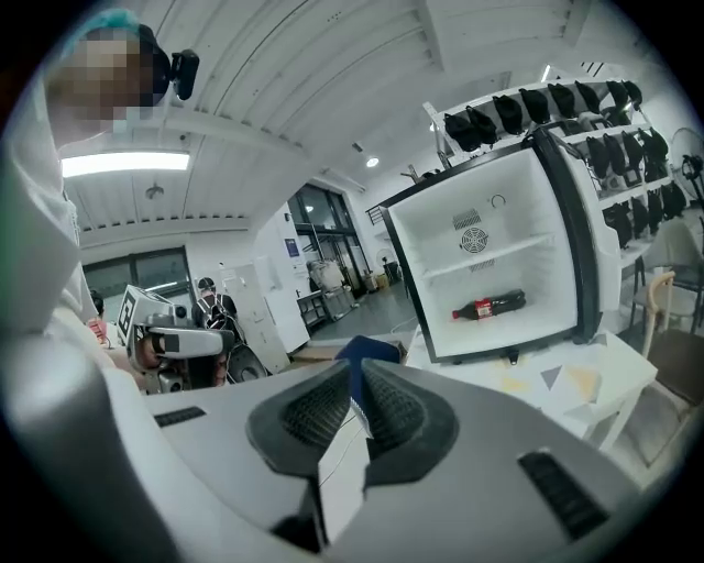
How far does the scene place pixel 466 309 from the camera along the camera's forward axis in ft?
1.597

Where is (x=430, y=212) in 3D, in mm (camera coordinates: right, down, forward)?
(238, -215, 479)

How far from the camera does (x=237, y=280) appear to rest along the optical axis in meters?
2.138

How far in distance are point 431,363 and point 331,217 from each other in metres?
5.102

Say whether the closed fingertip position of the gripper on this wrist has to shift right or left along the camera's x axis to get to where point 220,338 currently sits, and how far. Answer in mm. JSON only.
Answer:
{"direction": "left", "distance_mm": 133}

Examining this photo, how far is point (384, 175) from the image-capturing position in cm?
477.7

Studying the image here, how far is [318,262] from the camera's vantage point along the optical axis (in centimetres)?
393.0

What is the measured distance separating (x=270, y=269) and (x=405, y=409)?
3.196 metres

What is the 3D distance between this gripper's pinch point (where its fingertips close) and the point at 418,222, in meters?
0.513

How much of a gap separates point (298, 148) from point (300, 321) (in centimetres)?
269.2

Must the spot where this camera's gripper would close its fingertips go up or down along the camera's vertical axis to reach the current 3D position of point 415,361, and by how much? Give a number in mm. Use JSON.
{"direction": "down", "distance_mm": 210}

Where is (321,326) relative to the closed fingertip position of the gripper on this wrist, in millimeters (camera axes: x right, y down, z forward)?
(-707, 911, 3324)

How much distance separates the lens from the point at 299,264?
11.382ft

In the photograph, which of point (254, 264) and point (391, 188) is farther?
point (391, 188)

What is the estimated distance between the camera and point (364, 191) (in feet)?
16.849

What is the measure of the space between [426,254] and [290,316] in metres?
2.743

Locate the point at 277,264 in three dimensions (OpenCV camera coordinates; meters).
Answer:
(-1.490, -0.313, 3.018)

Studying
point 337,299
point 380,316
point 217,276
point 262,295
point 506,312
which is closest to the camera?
point 506,312

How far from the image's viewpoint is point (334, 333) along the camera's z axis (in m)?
2.851

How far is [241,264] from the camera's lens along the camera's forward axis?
2.421 metres

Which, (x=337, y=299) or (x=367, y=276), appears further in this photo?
(x=367, y=276)

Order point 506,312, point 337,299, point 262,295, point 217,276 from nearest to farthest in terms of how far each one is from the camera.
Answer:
point 506,312 → point 217,276 → point 262,295 → point 337,299

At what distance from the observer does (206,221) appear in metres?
2.036

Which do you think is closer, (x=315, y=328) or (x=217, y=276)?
(x=217, y=276)

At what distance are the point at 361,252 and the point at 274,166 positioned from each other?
3837mm

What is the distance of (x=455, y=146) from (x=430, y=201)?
0.742m

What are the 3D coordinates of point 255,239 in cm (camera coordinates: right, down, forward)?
(-184.1, -77.0, 276.5)
